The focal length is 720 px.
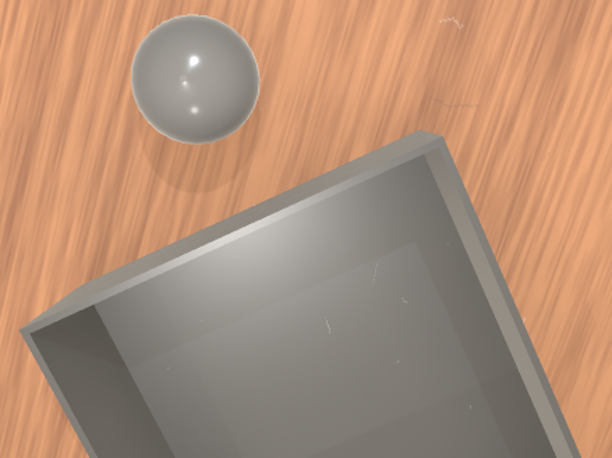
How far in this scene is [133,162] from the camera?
0.252 m

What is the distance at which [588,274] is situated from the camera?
0.831 ft

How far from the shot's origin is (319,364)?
0.850 feet

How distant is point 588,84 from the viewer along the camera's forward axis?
0.794 ft

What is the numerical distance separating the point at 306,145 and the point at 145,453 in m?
0.119

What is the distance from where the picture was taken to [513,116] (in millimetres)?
245

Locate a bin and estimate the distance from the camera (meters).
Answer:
(324, 380), 0.260 meters

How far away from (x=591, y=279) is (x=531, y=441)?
6.4 centimetres

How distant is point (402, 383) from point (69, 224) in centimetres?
13.2

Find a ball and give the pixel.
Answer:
(194, 80)

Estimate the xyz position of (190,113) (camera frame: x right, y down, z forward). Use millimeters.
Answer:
(-34, -34, 211)

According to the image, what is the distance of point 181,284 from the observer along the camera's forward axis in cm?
25.6

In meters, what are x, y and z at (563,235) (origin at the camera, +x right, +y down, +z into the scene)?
(0.091, 0.002, 0.251)

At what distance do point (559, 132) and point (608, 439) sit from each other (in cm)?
11.5

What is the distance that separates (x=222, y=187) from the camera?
9.93 inches

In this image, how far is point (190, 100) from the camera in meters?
0.209
